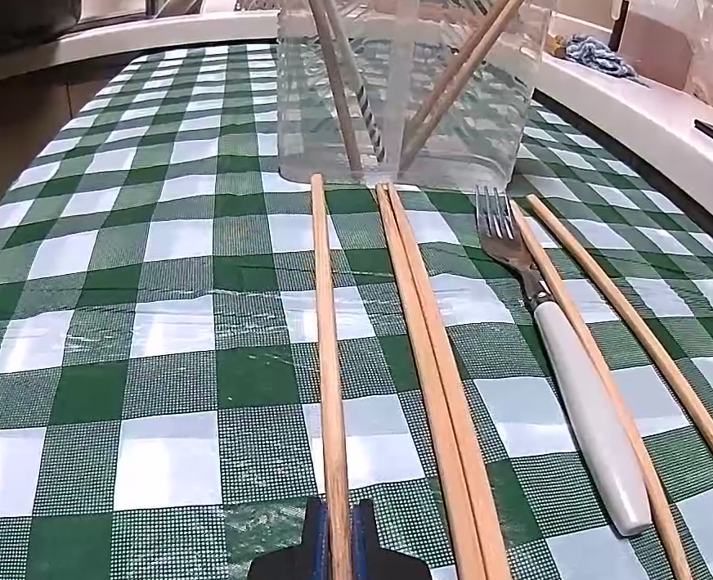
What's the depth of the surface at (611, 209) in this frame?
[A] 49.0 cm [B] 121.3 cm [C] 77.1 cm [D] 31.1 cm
[D]
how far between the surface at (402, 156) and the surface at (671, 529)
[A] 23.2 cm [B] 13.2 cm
[A]
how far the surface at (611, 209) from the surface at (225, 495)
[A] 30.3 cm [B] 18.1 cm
[A]
